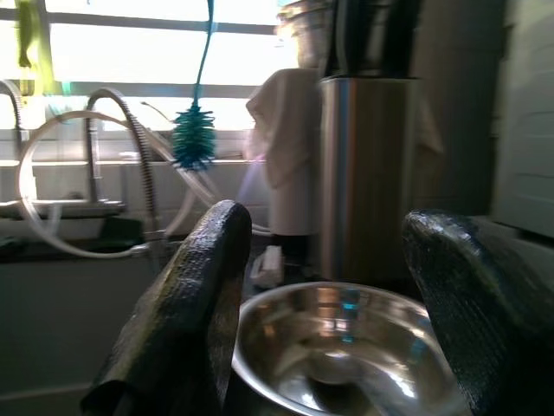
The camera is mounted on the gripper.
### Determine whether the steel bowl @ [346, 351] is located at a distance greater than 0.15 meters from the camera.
yes

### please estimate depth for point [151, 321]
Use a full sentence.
By my estimate, point [151, 321] is 0.056 meters from the camera.

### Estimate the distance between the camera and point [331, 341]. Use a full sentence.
Looking through the camera, point [331, 341] is about 0.257 meters away.

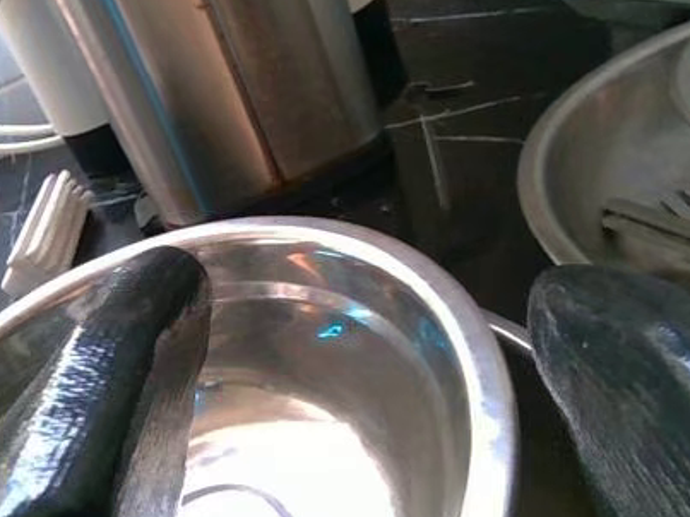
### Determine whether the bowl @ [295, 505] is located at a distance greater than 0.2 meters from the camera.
no

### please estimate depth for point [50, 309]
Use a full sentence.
By my estimate, point [50, 309] is 0.184 meters from the camera.

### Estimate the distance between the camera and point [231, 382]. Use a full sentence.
Looking through the camera, point [231, 382] is about 0.173 meters away.

